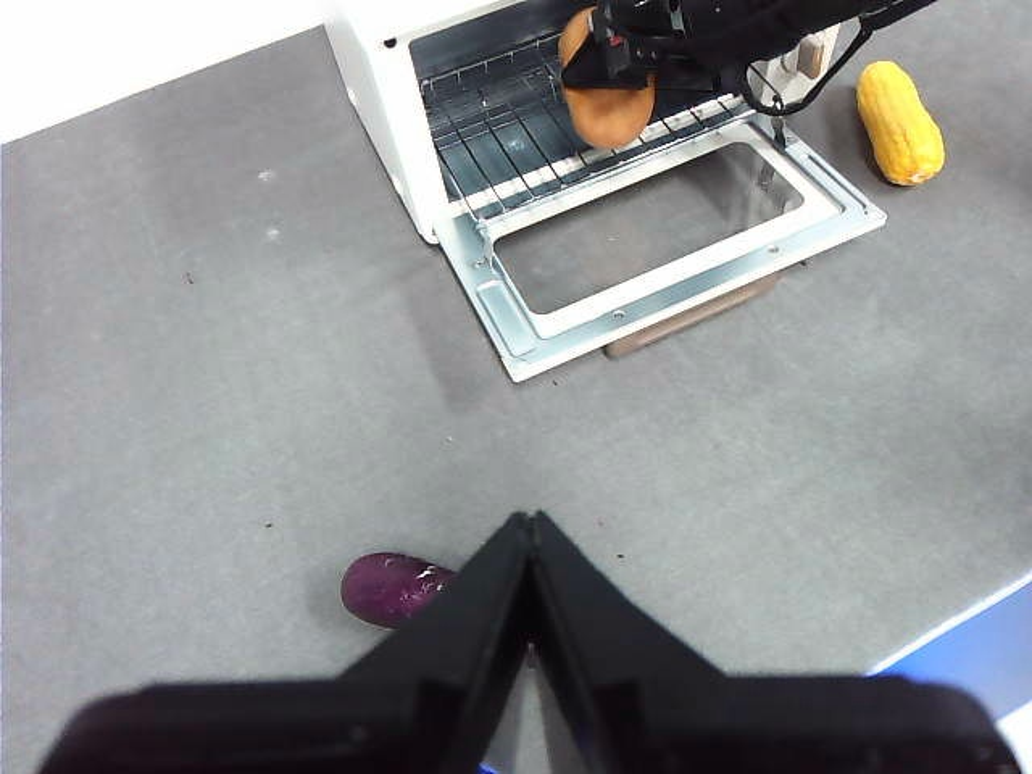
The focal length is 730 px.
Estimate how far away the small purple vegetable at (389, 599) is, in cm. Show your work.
Physical size ≈ 4.3 cm
Edges: (380, 627), (404, 556)
Size in the image = sqrt((404 - 380)^2 + (627 - 556)^2) = 75 px
Distance from the camera = focal length * physical size / size in the image = 730 * 4.3 / 75 = 41.9 cm
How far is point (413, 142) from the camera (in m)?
0.495
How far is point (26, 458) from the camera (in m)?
0.536
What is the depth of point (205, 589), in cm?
47.3
